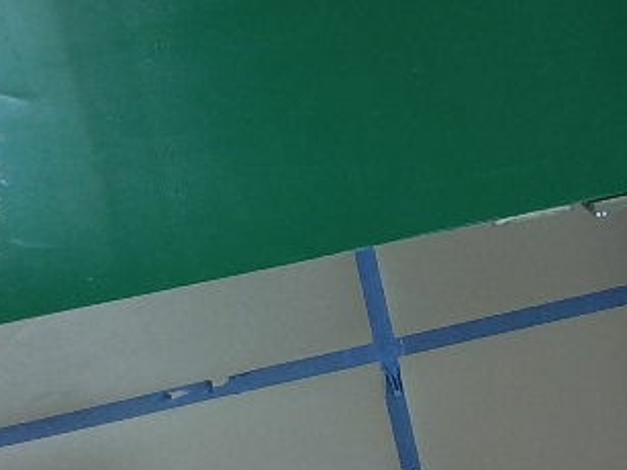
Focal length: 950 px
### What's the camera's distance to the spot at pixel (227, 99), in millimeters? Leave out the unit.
372

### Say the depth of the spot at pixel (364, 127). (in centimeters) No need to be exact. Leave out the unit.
37

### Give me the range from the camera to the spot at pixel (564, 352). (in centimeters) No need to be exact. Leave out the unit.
47

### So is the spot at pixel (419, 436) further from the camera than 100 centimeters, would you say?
No

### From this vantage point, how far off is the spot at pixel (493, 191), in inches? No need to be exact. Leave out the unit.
15

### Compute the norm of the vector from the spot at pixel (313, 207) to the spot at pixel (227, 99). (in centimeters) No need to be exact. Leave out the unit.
5

